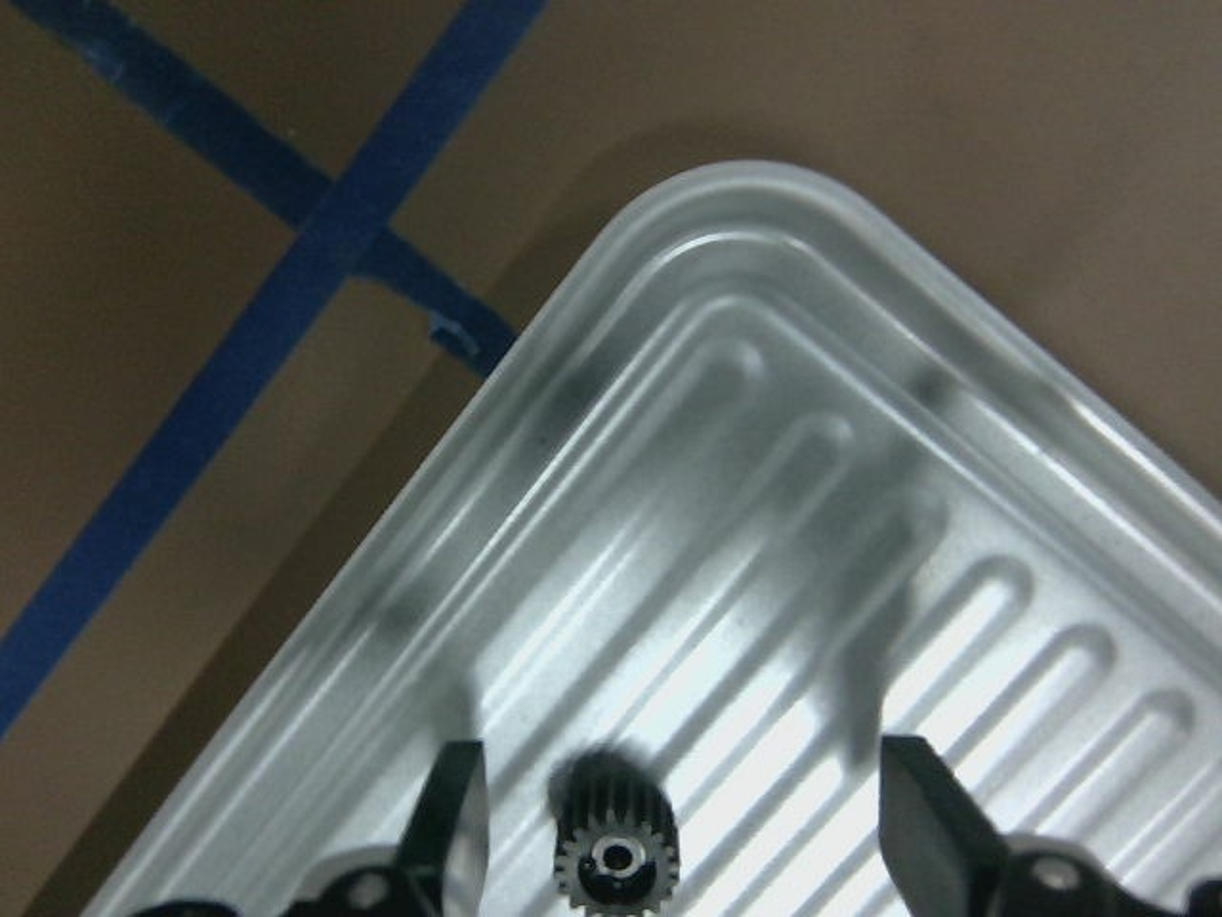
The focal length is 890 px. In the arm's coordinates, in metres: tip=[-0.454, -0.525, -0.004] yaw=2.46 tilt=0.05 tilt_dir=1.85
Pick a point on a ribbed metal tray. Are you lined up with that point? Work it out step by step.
Ribbed metal tray: pixel (770, 507)
Where the gripper would land: (680, 780)
Offset right in the picture ≈ 0.016 m
Offset up in the picture ≈ 0.050 m
Picture right, in the arm's axes = (cos(yaw), sin(yaw)) = (cos(2.46), sin(2.46)) = (-0.777, 0.630)
Picture up, in the arm's axes = (-sin(yaw), cos(yaw)) = (-0.630, -0.777)
Move = offset right · picture right + offset up · picture up = 0.016 · (-0.777, 0.630) + 0.050 · (-0.630, -0.777) = (-0.044, -0.029) m
Target = tip + move = (-0.454, -0.525) + (-0.044, -0.029) = (-0.498, -0.554) m
Length of the move = √((-0.044)² + (-0.029)²) = 0.053 m
Lined up (within 0.02 m)? 0.053 ≥ 0.02, so no
